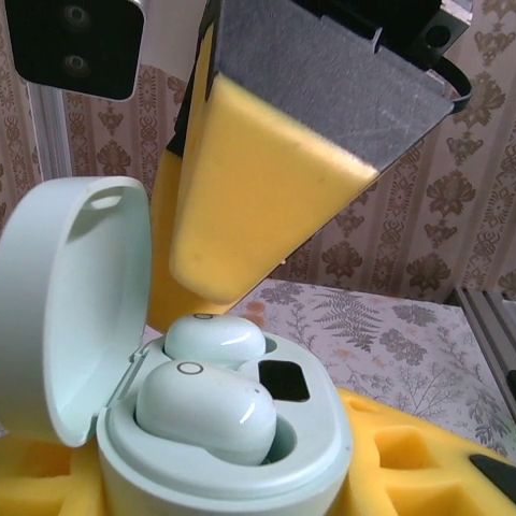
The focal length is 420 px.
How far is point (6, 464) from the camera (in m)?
0.062
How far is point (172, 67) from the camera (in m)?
0.158
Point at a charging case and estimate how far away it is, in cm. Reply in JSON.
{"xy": [220, 482], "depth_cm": 5.0}
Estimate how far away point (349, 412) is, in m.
0.074
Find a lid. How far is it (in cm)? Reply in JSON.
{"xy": [67, 312], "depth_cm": 7.1}
